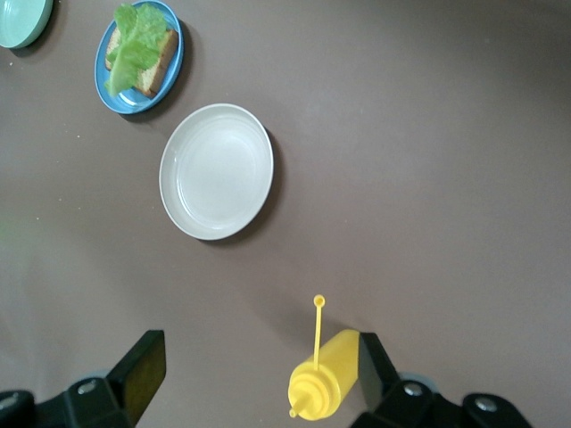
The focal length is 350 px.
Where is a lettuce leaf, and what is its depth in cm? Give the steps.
Pixel: (141, 26)
Endpoints: (116, 47), (159, 54)
Apparent size = √((159 − 116)² + (54 − 47)²) = 44 px
Actual size ≈ 7.1 cm
Distance from the camera = focal length × actual size / apparent size = 350 × 7.1 / 44 = 56.5 cm
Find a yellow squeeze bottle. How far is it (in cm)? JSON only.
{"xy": [322, 381], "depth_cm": 28.8}
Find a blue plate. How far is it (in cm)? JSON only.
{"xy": [129, 102], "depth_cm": 59.5}
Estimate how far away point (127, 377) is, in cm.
11.4
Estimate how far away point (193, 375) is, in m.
0.51
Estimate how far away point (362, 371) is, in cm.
14.1
